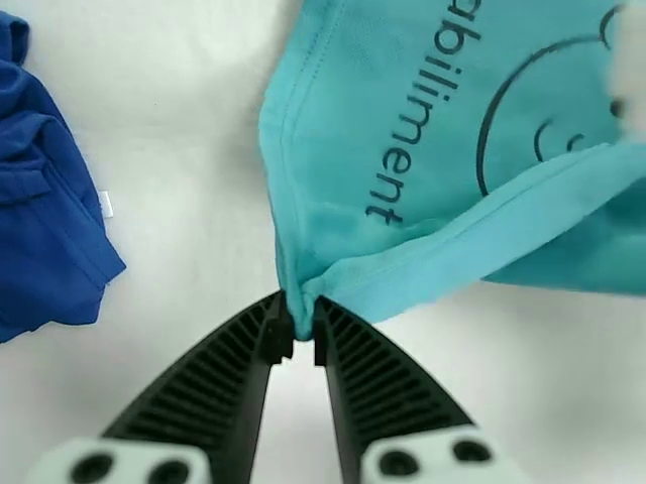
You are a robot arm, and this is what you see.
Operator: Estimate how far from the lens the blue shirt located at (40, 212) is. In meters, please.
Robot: 0.218
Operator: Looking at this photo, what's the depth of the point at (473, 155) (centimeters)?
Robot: 21.5
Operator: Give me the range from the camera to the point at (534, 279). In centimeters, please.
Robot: 22.1
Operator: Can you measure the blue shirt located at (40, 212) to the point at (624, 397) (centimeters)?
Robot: 31.8
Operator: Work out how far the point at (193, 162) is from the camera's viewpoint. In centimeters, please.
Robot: 22.9
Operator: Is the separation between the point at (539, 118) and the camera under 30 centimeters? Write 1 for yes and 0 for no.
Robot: 1
